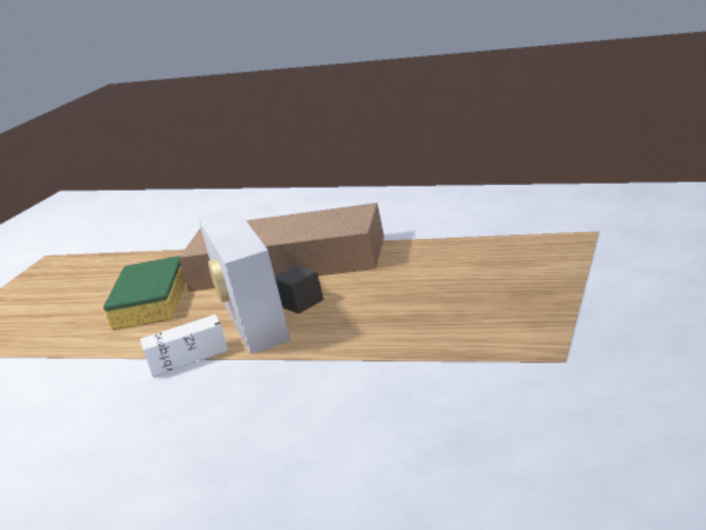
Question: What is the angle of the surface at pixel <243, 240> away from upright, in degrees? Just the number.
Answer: 90

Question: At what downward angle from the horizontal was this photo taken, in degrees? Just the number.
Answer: 24

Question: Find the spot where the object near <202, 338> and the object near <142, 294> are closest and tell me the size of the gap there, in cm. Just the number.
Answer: 8.0

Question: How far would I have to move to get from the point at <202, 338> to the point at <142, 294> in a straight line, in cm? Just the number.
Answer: 12.6

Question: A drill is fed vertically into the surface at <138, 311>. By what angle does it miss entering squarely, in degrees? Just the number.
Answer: 89

